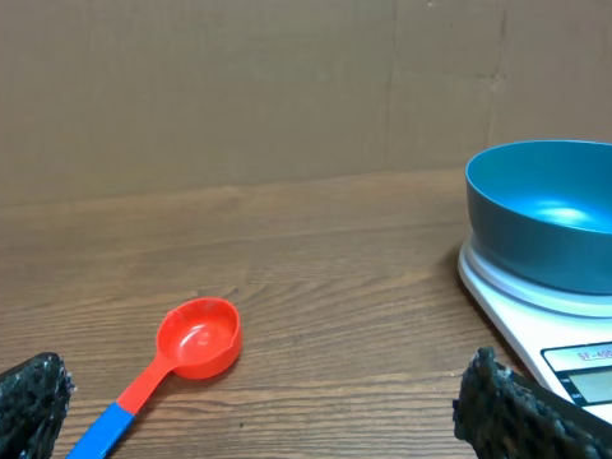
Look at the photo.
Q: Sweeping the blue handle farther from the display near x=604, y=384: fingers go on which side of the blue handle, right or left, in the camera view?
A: right
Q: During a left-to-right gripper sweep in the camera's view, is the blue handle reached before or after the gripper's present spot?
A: before
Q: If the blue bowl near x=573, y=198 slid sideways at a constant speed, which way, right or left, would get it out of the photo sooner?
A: right
